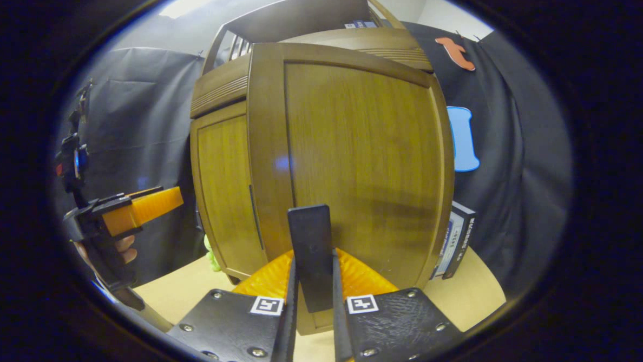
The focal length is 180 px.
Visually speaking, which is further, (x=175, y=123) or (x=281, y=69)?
(x=175, y=123)

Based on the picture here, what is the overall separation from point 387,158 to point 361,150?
0.04 metres

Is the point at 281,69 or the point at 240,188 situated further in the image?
the point at 240,188

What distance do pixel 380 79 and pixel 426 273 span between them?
405 mm

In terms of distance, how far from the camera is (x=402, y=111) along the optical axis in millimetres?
198

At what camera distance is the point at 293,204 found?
0.572 ft

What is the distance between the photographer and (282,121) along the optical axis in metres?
0.16

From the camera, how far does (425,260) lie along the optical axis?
25.4 cm

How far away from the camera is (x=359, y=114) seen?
0.18m

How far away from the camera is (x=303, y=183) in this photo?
0.17 m

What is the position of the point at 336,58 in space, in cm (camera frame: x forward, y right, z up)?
(15.5, 2.0, 16.3)

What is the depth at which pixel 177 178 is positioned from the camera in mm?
579

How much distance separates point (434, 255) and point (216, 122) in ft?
1.83

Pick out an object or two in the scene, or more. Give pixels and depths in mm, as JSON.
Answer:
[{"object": "flat box", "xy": [454, 241], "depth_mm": 366}]

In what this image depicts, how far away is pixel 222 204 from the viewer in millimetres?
354

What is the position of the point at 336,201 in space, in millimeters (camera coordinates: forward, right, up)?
(184, 17, -24)

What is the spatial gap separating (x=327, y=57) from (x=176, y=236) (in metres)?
1.06
